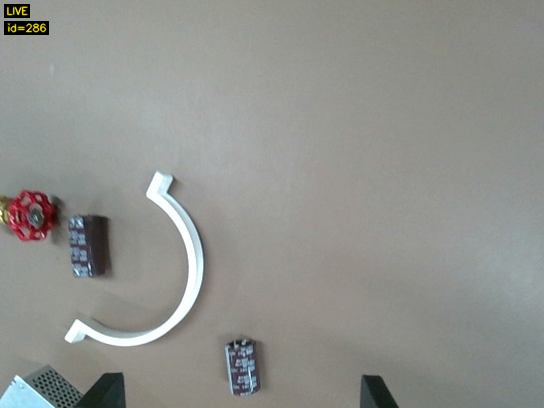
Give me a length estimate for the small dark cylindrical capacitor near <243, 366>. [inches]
approx. 2.1 inches

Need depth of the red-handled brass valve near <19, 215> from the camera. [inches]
approx. 15.0 inches

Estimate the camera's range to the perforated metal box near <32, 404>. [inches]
approx. 15.8 inches

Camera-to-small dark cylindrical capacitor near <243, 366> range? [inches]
approx. 15.0 inches

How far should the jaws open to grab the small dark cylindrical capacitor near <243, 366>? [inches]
approx. 1.1 inches

